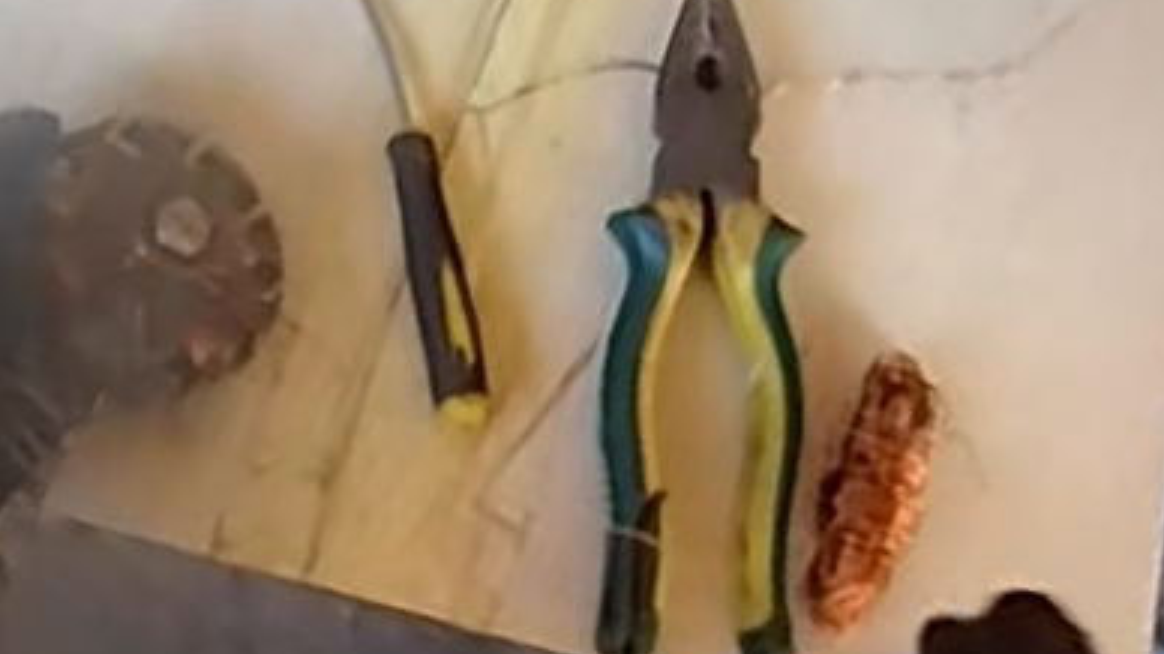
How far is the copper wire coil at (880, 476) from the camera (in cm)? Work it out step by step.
Edges: (906, 353), (834, 634)
True size ≈ 7.9 cm
Size in the image = √((906 − 834)² + (634 − 353)²) = 290 px
Focal length ≈ 1840 px
Depth = focal length × true size ÷ size in the image = 1840 × 7.9 ÷ 290 = 50.1 cm
